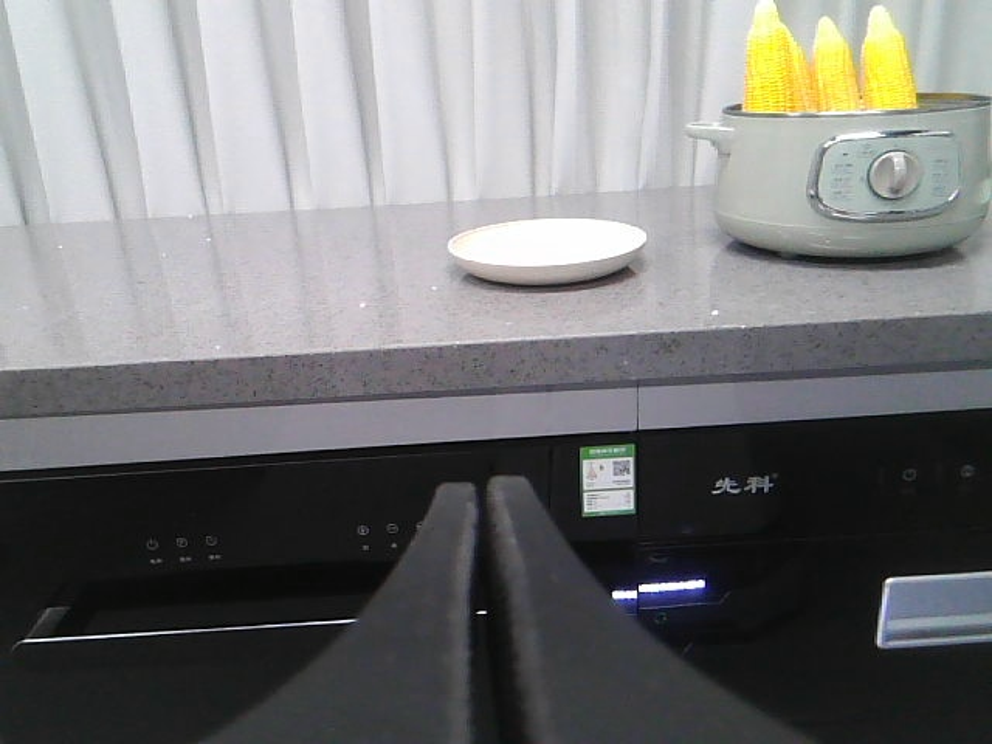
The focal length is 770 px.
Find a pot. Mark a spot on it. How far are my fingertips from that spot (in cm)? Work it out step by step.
Where the fingertips would meet: at (478, 533), depth: about 12.0 cm
Pot: at (839, 182), depth: about 66.1 cm
Forward = object depth - fingertip depth = 66.1 - 12.0 = 54.1 cm
Right of the fingertips: about 31.0 cm
Down from the fingertips: about -16.6 cm
Straight-line distance = sqrt(forward^2 + right^2 + down^2) = sqrt(54.1^2 + 31.0^2 + (-16.6)^2) = 64.5 cm
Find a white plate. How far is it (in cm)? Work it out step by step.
Location: (524, 251)
Opposite edges: (450, 251), (637, 251)
Size in the image = 637 - 450 = 187 px
Real size: about 18.9 cm
Distance from the camera = focal length * real size / size in the image = 770 * 18.9 / 187 = 77.8 cm
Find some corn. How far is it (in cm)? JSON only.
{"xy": [887, 81], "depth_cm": 77.6}
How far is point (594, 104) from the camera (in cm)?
115.0
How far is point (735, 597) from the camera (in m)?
0.677
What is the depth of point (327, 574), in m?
0.663
